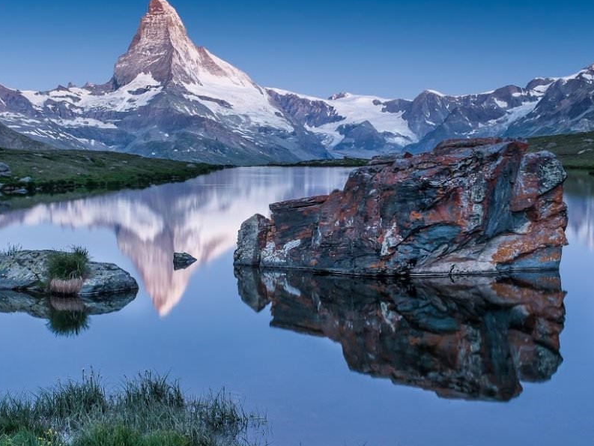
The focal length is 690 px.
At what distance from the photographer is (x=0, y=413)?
16175mm

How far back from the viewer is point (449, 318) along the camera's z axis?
26.2m

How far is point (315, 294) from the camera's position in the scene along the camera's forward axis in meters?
31.1

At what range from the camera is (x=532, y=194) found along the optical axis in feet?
124

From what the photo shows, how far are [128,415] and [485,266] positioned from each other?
2353 centimetres

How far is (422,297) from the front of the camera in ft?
98.0

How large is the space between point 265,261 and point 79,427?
78.0ft

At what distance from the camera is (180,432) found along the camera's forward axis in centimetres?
1497

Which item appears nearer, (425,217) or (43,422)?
(43,422)

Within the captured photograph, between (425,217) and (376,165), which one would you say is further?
(376,165)

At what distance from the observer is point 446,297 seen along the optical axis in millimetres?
29928

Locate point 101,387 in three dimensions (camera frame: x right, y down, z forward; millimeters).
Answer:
(-5318, 4465, 18624)

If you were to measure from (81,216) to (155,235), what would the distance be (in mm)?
16658

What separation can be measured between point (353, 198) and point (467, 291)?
9.28 metres

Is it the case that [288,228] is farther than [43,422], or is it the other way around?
[288,228]

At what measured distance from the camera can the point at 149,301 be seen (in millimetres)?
30307

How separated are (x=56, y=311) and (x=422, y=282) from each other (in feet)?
55.1

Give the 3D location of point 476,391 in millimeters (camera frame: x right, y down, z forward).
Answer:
(4889, 4583, 18579)

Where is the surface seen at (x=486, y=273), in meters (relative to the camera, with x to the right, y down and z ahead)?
(9.67, 2.56, 34.89)

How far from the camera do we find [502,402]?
17874 millimetres

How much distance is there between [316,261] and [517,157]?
1284 centimetres

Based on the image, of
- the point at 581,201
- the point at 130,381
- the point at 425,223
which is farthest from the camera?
the point at 581,201

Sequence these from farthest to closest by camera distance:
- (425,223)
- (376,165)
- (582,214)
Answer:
(582,214)
(376,165)
(425,223)
